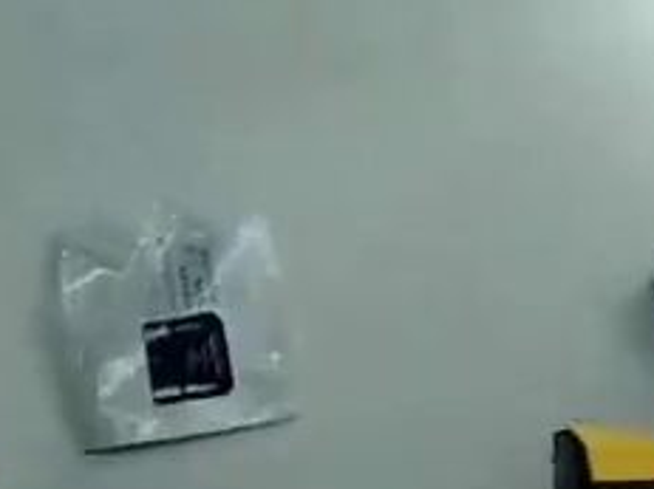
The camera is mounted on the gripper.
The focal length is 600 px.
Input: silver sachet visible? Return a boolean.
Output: True
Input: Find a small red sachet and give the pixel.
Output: Not in view
